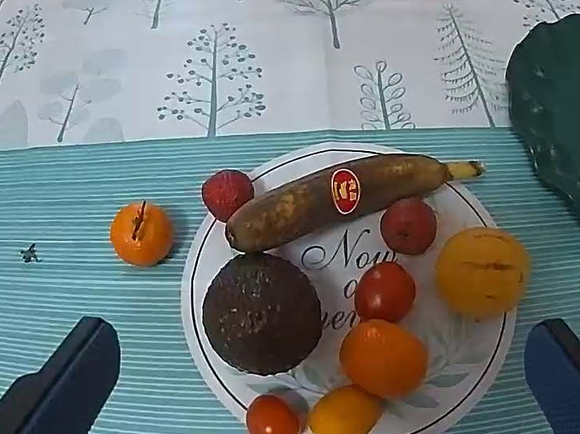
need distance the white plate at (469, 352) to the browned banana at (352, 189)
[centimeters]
Estimated: 11.8 cm.
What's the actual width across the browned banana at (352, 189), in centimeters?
It measures about 3.2 cm.
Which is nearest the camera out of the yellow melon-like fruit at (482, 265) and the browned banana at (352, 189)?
The yellow melon-like fruit, it seems.
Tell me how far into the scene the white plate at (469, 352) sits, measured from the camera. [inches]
The white plate at (469, 352) sits about 10.5 in away.
